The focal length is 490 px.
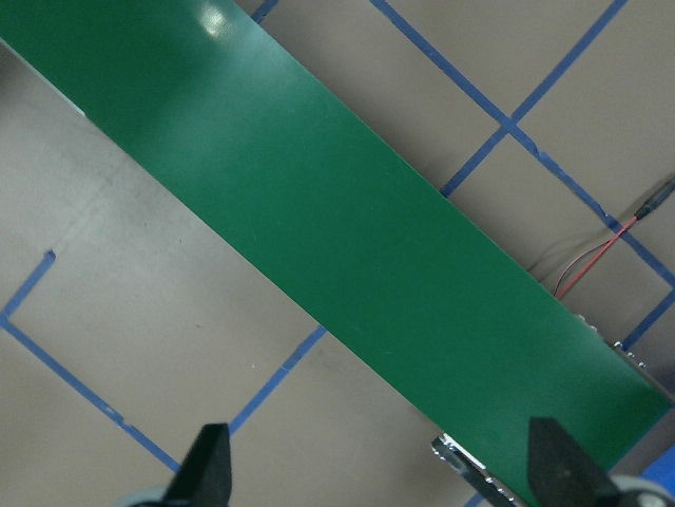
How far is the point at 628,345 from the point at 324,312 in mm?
312

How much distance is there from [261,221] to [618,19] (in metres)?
0.381

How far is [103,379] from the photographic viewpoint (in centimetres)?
50.0

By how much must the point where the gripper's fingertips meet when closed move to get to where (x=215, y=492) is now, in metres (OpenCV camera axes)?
(-0.044, 0.005, -0.032)

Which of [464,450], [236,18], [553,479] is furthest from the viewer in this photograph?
[464,450]

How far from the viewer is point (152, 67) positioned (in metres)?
0.396

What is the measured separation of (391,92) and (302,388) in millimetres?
304

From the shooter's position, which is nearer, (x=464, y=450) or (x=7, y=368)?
(x=464, y=450)

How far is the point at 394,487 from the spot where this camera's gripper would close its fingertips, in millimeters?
396

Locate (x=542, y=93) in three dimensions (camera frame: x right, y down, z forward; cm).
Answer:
(19.2, -15.1, 46.3)

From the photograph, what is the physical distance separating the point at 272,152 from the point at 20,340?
1.093ft

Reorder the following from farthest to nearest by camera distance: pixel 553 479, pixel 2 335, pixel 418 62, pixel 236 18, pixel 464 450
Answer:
pixel 2 335, pixel 418 62, pixel 464 450, pixel 236 18, pixel 553 479

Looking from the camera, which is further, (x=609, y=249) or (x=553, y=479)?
(x=609, y=249)

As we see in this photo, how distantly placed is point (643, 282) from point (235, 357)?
0.411m

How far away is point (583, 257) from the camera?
1.571 feet

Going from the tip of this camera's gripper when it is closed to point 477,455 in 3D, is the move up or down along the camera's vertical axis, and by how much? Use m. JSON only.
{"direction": "down", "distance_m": 0.118}

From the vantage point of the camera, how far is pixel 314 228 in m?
0.408

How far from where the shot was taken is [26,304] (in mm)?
493

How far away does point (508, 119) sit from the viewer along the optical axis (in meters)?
0.466

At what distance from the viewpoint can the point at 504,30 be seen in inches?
18.02

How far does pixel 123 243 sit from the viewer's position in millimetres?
484

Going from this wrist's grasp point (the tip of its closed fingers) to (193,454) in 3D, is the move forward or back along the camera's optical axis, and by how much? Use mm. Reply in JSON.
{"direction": "back", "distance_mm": 35}

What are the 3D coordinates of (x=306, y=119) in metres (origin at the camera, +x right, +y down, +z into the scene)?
(-0.027, -0.109, 0.400)

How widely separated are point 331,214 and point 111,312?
25.5 cm

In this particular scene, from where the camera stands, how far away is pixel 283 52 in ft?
1.297

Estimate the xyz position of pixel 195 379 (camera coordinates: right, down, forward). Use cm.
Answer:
(-14.6, 12.8, 49.9)
